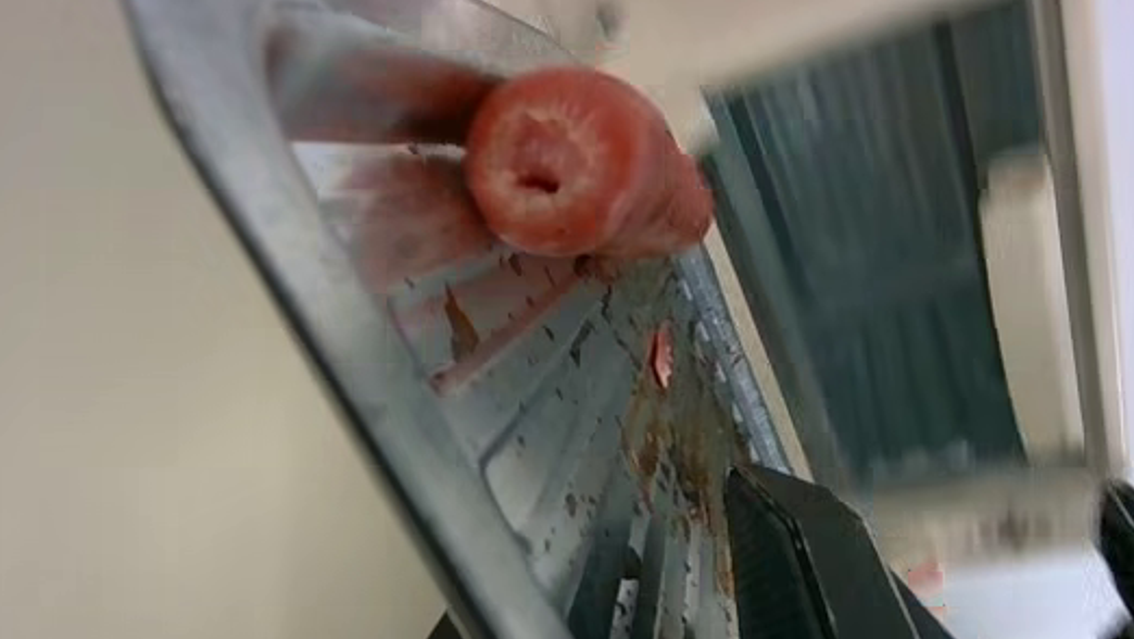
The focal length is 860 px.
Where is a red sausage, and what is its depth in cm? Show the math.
Location: (578, 170)
Edge pixels: (588, 70), (588, 253)
Apparent size = 253 - 70 = 183 px
Real size: about 1.6 cm
Depth = focal length * real size / apparent size = 860 * 1.6 / 183 = 7.5 cm
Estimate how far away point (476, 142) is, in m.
0.075
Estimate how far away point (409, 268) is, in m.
0.066
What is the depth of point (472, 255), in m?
0.077
